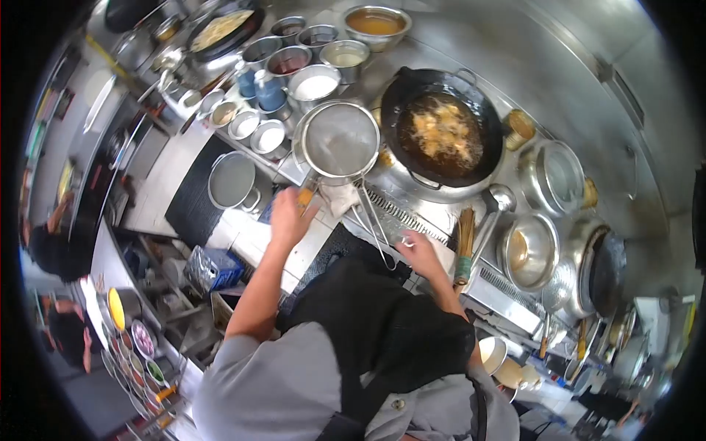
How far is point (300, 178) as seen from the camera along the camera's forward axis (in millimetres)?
716

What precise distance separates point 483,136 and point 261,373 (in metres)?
0.875

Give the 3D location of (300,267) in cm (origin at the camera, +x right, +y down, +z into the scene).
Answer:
(-44.4, 32.9, 144.4)

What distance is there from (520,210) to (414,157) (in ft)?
1.900

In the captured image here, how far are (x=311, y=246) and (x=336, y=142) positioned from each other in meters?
0.932

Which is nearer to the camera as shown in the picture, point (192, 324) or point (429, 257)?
point (429, 257)

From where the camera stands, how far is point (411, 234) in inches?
23.21

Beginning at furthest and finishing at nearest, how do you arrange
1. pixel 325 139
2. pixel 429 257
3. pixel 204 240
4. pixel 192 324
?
1. pixel 204 240
2. pixel 192 324
3. pixel 325 139
4. pixel 429 257

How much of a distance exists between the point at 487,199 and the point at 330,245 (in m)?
1.012

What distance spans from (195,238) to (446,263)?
1803 millimetres

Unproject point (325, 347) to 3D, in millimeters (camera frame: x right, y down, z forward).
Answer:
(-46, 145, 220)

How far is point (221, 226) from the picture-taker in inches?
57.12

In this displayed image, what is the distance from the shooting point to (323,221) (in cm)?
147.2

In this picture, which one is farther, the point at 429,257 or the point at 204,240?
the point at 204,240

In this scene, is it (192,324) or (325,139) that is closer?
(325,139)

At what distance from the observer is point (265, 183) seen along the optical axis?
3.655 ft

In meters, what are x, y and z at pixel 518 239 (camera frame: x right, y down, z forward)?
(0.648, 0.092, 0.803)

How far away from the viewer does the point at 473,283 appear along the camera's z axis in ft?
2.268

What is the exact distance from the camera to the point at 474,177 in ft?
2.269

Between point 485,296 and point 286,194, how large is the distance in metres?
0.718

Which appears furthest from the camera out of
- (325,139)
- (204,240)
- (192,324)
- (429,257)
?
(204,240)

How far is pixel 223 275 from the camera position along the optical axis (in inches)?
44.73

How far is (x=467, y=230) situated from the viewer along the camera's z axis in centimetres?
72.2
